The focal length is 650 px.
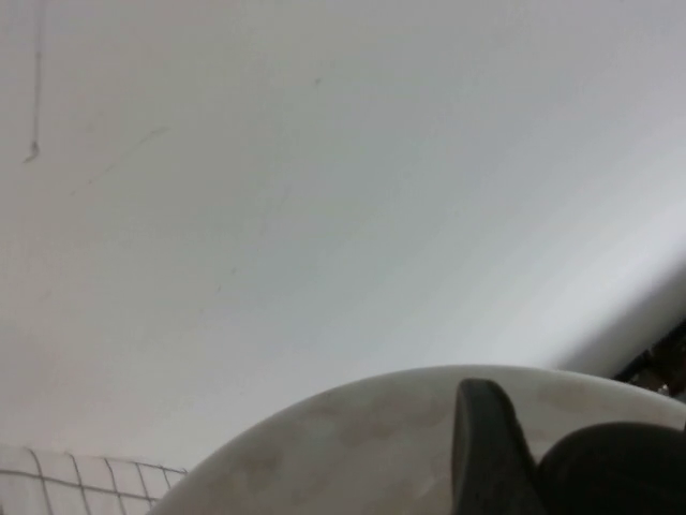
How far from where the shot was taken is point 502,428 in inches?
3.63

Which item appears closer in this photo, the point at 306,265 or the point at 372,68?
the point at 372,68

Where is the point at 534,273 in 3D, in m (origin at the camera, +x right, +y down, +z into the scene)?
(0.266, 0.009, 0.883)

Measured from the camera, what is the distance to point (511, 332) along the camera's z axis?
1033 mm

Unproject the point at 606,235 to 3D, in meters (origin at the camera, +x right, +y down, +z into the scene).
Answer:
(0.383, -0.044, 0.934)

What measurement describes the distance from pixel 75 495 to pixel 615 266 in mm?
878

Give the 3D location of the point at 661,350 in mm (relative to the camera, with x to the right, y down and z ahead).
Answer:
(1215, 317, 2457)

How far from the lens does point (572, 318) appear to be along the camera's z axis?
46.38 inches

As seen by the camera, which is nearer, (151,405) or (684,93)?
(151,405)

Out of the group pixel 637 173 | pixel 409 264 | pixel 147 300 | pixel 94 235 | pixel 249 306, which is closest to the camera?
pixel 94 235

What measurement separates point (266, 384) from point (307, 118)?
0.343m

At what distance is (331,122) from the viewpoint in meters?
0.426

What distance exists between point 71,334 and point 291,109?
0.213m

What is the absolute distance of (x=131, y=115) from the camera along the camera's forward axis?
0.335 meters

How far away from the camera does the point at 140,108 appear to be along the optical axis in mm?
336

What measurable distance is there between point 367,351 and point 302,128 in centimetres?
39.3

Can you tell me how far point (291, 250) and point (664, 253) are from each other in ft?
3.044

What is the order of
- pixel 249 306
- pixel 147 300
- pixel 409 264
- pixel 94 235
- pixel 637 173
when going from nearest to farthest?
pixel 94 235, pixel 147 300, pixel 249 306, pixel 409 264, pixel 637 173

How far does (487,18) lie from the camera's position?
438mm

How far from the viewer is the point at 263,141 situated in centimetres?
40.3

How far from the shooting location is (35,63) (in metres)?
0.288

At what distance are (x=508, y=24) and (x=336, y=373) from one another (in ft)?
1.429

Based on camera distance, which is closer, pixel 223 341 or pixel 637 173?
pixel 223 341
